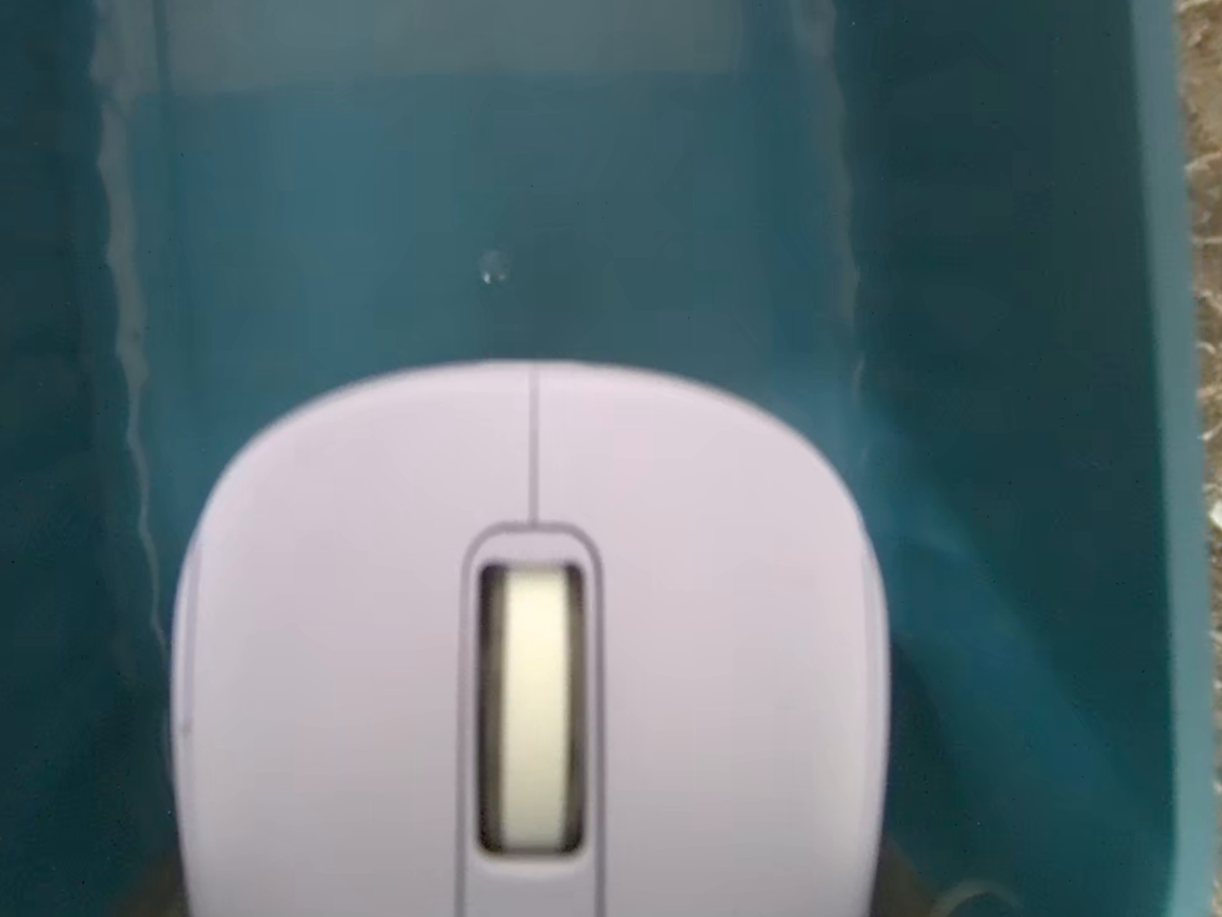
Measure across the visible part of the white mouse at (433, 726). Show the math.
True size ≈ 5.5 cm
Edge pixels: (173, 726), (885, 726)
Size in the image = 885 − 173 = 712 px
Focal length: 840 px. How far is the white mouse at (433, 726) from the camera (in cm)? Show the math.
Depth = focal length × true size ÷ size in the image = 840 × 5.5 ÷ 712 = 6.5 cm
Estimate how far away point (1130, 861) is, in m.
0.10
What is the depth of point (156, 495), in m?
0.15
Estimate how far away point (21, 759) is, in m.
0.12
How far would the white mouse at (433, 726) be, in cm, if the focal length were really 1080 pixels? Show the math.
Depth = focal length × true size ÷ size in the image = 1080 × 5.5 ÷ 712 = 8.3 cm
